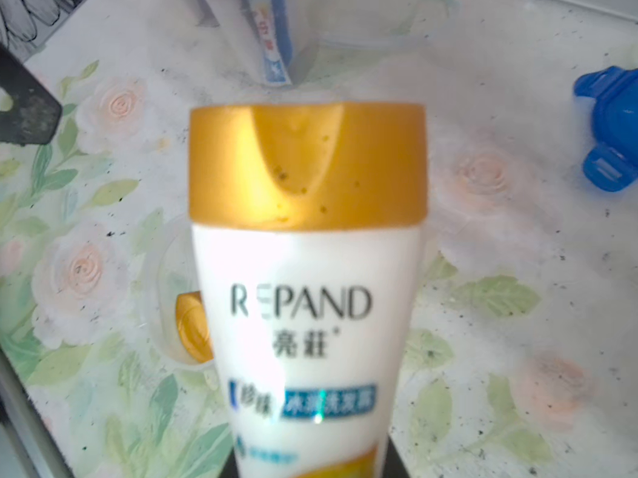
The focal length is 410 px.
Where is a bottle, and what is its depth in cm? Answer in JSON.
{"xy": [305, 275], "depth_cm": 6.1}
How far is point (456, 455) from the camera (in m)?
0.267
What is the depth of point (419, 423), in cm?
27.9
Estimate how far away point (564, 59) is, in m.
0.345
